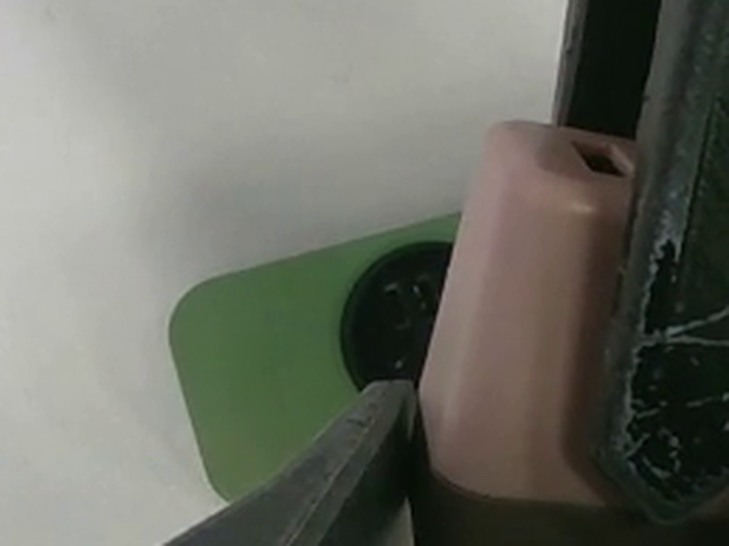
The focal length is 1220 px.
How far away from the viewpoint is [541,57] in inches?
11.14

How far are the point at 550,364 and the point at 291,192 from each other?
6.35 inches

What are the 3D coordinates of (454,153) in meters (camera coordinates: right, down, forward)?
(0.021, -0.027, 0.277)

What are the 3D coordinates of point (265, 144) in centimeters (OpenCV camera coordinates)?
(-2.0, -2.8, 27.5)

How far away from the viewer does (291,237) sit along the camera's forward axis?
271 mm

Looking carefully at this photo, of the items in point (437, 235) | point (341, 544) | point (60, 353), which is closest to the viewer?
point (341, 544)

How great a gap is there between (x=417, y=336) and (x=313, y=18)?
84 mm

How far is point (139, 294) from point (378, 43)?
0.248 feet

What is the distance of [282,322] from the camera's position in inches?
9.39

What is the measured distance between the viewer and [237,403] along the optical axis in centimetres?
23.5

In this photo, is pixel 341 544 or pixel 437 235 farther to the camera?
pixel 437 235

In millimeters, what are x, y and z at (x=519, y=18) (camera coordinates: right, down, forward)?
(37, -60, 284)

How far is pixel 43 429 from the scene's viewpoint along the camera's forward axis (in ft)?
0.855

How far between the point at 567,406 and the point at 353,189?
160 mm

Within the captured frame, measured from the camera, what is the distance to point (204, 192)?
27.2 centimetres

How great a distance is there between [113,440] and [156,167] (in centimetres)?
5.7

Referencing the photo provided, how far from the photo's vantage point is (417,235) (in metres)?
0.243

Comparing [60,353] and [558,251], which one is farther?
[60,353]

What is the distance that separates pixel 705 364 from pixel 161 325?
176mm

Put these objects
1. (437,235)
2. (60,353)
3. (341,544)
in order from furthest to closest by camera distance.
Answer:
(60,353) → (437,235) → (341,544)

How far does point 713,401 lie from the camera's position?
106 mm

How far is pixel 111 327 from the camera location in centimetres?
26.5
